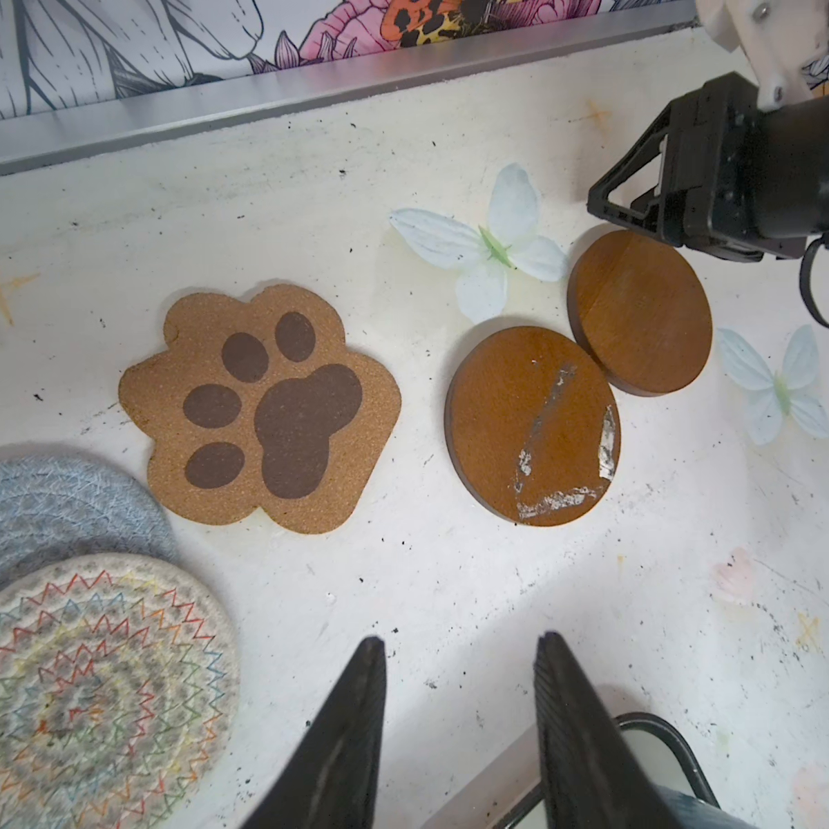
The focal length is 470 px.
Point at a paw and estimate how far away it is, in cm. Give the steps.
Position in the image: (261, 410)
Opposite edges: (150, 357), (373, 465)
Span in the image = sqrt((373 - 150)^2 + (465 - 357)^2) = 248 px
Actual span: about 11.5 cm
Distance = focal length * actual span / span in the image = 470 * 11.5 / 248 = 21.8 cm
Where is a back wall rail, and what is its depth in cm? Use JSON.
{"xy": [247, 108], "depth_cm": 28.3}
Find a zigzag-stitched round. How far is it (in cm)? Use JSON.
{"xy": [68, 689], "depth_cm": 18.0}
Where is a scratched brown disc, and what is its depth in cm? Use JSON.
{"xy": [534, 423], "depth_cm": 26.7}
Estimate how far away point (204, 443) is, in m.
0.219
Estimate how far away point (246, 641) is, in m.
0.212
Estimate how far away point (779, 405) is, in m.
0.347
